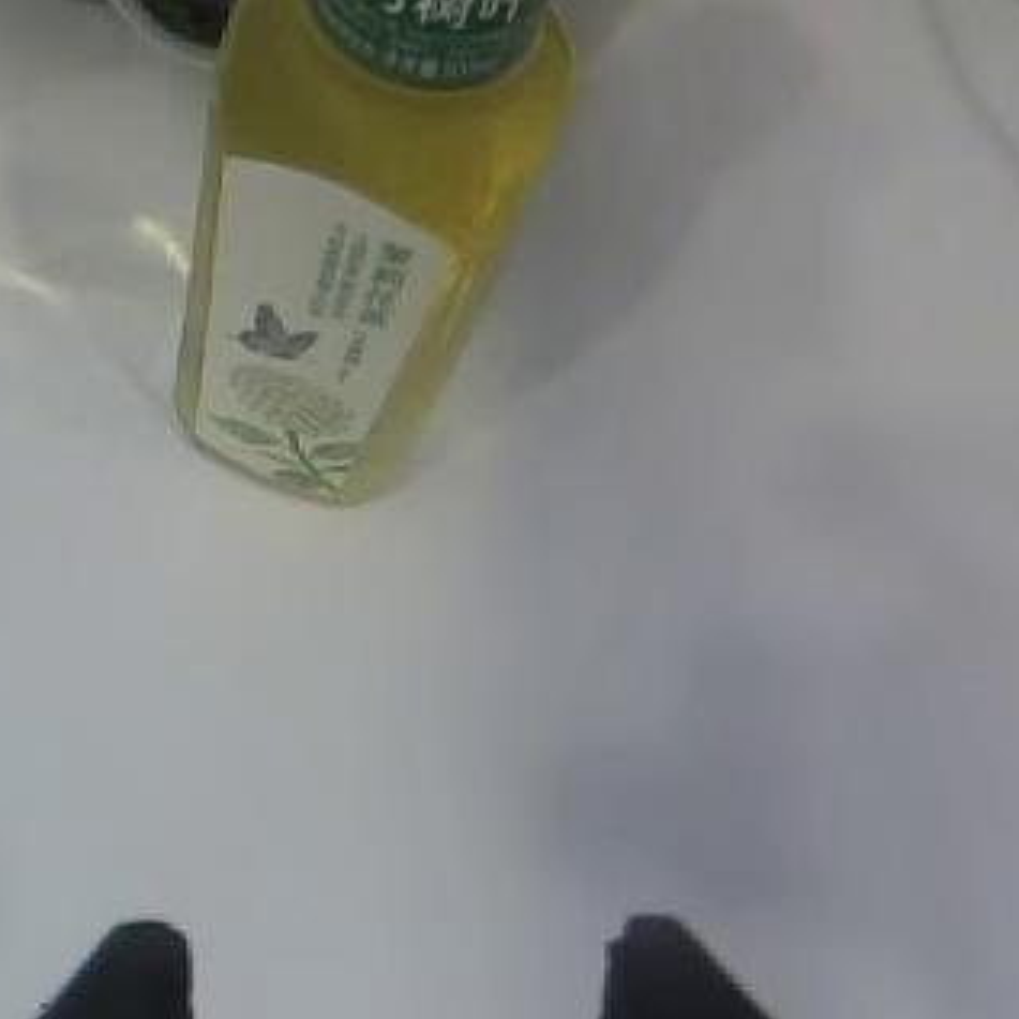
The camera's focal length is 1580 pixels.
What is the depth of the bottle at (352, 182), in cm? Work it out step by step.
Real size ≈ 5.8 cm
Endpoints: (203, 160), (521, 209)
Size in pixels = √((521 − 203)² + (209 − 160)²) = 322 px
Depth = focal length × real size / size in pixels = 1580 × 5.8 / 322 = 28.5 cm
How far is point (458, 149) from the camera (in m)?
0.27
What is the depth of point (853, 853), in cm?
38.5
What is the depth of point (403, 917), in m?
0.36
